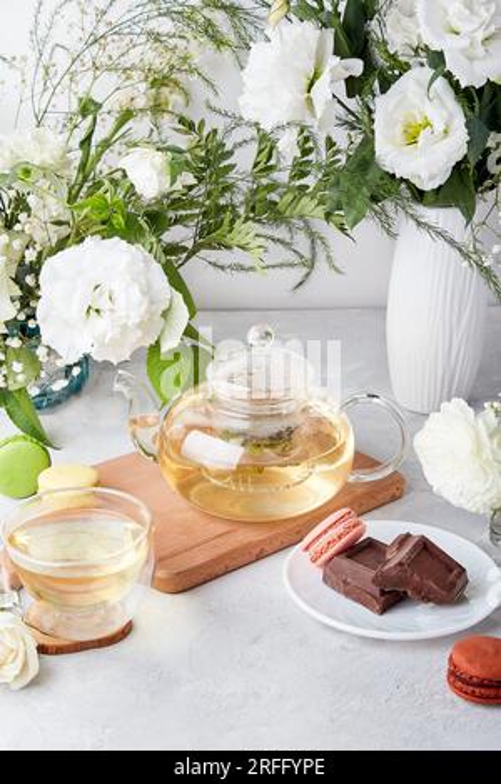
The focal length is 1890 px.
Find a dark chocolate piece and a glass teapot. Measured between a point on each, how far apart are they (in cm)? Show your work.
Dark chocolate piece: at (421, 571), depth ≈ 117.9 cm
Glass teapot: at (256, 436), depth ≈ 127.5 cm
Gap across the image ≈ 13.1 cm
Depth gap = 127.5 - 117.9 = 9.6 cm
Straight-line distance = sqrt(gap across the image^2 + depth gap^2) = sqrt(13.1^2 + 9.6^2) = 16.2 cm
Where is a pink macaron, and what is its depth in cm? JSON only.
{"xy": [333, 536], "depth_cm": 122.2}
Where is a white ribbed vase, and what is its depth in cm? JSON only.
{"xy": [435, 316], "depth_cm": 144.3}
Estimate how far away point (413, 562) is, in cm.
118.2
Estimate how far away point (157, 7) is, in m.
1.514
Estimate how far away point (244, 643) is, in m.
1.169
